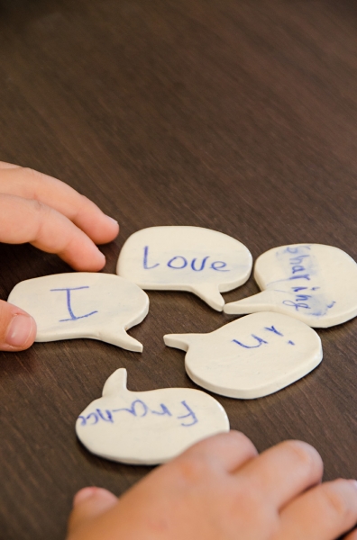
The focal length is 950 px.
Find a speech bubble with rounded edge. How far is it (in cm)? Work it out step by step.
Position in the image: (251, 355)
Edge pixels: (186, 361), (321, 348)
Size in pixels = √((321 − 186)² + (361 − 348)²) = 136 px
Actual size ≈ 4.5 cm
Distance = focal length × actual size ÷ size in pixels = 950 × 4.5 ÷ 136 = 31.4 cm
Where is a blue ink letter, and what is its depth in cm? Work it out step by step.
Position in the image: (69, 306)
Edge pixels: (67, 289), (77, 319)
Size in pixels = √((77 − 67)² + (319 − 289)²) = 32 px
Actual size ≈ 1.1 cm
Distance = focal length × actual size ÷ size in pixels = 950 × 1.1 ÷ 32 = 32.7 cm
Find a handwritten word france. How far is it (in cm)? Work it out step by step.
Position in the image: (140, 413)
Edge pixels: (78, 417), (194, 412)
Size in pixels = √((194 − 78)² + (417 − 412)²) = 116 px
Actual size ≈ 3.6 cm
Distance = focal length × actual size ÷ size in pixels = 950 × 3.6 ÷ 116 = 29.5 cm
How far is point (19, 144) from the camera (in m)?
0.423
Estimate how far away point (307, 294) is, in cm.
34.3
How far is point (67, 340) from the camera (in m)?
0.331
